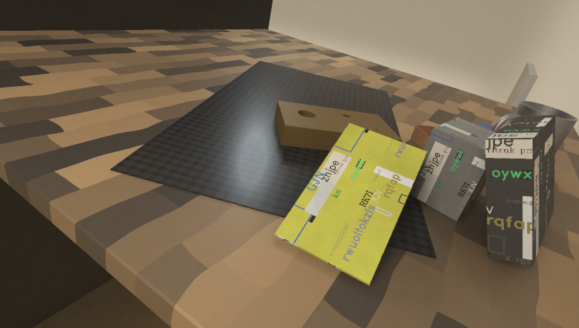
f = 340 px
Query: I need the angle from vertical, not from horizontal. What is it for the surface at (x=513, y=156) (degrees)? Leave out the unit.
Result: 0
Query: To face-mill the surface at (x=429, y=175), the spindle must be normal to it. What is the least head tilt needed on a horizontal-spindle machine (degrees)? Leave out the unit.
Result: 0
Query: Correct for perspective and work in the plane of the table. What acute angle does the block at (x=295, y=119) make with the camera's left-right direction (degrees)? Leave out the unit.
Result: 8
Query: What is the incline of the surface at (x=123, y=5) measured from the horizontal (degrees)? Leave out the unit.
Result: 90
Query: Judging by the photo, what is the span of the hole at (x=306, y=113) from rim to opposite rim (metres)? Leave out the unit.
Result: 0.03
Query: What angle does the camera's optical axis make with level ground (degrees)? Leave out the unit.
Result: 29
